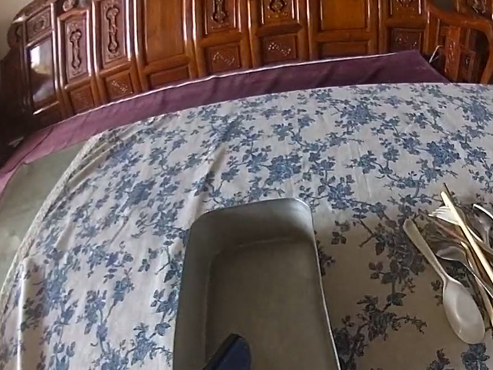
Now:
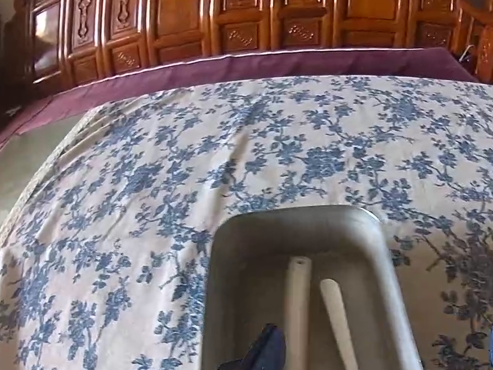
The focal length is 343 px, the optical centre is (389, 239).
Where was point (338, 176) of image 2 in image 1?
[295, 178]
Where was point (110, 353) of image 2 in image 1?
[117, 324]
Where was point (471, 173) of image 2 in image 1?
[411, 165]
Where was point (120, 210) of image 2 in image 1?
[123, 219]
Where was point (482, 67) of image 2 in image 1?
[450, 65]
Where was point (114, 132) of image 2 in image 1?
[114, 156]
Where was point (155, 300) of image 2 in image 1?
[152, 283]
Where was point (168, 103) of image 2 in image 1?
[158, 127]
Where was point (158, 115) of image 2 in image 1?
[150, 139]
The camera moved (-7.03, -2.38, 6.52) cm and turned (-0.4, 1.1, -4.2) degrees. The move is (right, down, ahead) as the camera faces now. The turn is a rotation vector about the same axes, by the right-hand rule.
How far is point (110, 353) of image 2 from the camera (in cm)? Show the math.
Same point in image 1: (117, 324)
Lens distortion: too large to triangulate
Depth ≈ 19.0 cm
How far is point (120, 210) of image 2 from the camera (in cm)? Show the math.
Same point in image 1: (123, 219)
Lens distortion: too large to triangulate
Depth ≈ 29.0 cm
